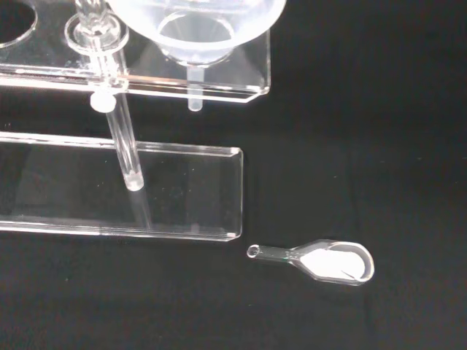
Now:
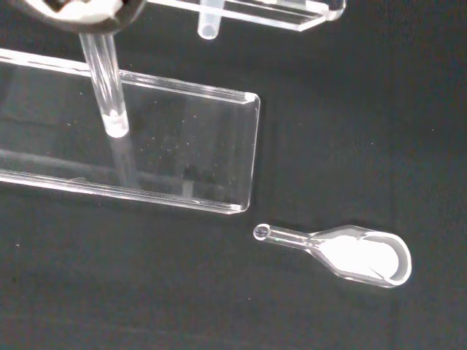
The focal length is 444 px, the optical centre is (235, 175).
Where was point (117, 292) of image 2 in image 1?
[145, 308]
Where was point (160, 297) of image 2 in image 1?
[178, 309]
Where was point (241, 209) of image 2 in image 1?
[236, 236]
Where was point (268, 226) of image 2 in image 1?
[257, 246]
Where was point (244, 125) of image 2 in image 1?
[232, 172]
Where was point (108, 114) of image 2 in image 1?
[128, 173]
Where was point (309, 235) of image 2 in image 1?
[289, 250]
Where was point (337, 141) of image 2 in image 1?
[306, 177]
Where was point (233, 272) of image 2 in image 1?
[234, 285]
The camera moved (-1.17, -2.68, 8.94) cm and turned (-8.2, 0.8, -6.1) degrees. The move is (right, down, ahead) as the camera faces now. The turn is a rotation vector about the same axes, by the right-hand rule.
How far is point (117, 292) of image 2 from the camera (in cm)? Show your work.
In image 1: (145, 308)
Lens distortion: small
Corrected for the turn = (145, 308) rotated by (8.2, -0.8, 6.1) degrees = (131, 231)
Parallax in y = 231 - 292 = -61 px
Pixels from centre = 231 - 175 = 56 px
Depth = (focal length * move down - pixels from centre * move ahead) / parallax = (444 * (-2.68) - 56 * 8.94) / (-61) = (-1189.92 - 500.64) / (-61) = -1690.56 / (-61) = 27.7 cm
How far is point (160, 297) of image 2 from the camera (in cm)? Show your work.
In image 1: (178, 309)
Lens distortion: small
Corrected for the turn = (178, 309) rotated by (8.2, -0.8, 6.1) degrees = (163, 236)
Parallax in y = 236 - 297 = -61 px
Pixels from centre = 236 - 175 = 61 px
Depth = (focal length * move down - pixels from centre * move ahead) / parallax = (444 * (-2.68) - 61 * 8.94) / (-61) = (-1189.92 - 545.34) / (-61) = -1735.26 / (-61) = 28.4 cm
